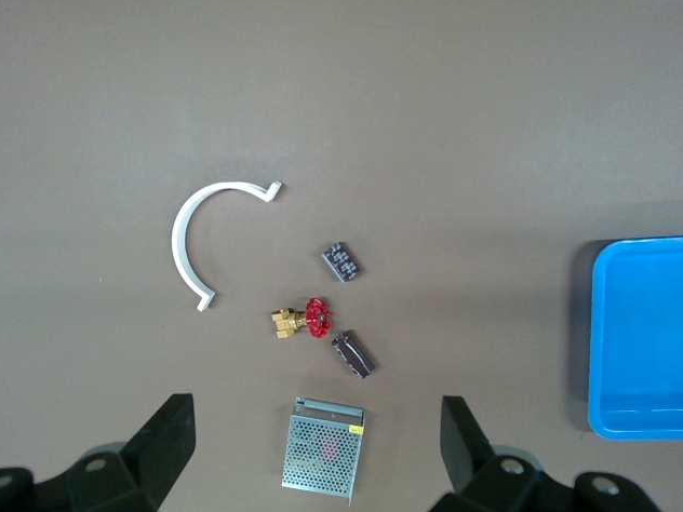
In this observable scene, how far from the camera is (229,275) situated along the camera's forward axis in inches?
22.53

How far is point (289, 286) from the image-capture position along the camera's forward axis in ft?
1.87

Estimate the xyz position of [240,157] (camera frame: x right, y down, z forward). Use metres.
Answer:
(-0.132, -0.129, 0.548)

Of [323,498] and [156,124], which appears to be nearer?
[156,124]

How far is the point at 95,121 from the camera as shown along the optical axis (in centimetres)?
55.4

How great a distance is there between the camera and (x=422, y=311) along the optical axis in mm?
562

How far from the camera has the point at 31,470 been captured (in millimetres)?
634

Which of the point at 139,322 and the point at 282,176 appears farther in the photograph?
the point at 139,322

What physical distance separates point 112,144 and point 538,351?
0.63m

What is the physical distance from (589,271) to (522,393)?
0.613 ft

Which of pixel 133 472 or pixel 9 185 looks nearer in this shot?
pixel 133 472

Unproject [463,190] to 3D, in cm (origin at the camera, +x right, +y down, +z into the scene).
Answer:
(15.6, -8.4, 53.6)

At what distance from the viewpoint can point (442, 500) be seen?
0.276 ft

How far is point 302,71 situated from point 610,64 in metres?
0.38

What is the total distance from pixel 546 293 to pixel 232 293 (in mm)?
420

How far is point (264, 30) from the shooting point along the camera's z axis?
0.52m

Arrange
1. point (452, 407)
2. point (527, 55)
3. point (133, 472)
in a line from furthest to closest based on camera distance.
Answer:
point (527, 55) → point (452, 407) → point (133, 472)

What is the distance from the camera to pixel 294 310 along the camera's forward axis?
573mm

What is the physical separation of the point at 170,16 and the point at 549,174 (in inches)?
20.44

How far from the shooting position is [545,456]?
580mm

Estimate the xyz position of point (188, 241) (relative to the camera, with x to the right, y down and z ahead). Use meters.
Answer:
(-0.207, -0.020, 0.569)

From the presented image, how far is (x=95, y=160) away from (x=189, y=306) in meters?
0.23

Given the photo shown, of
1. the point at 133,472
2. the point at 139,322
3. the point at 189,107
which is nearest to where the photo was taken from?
the point at 133,472
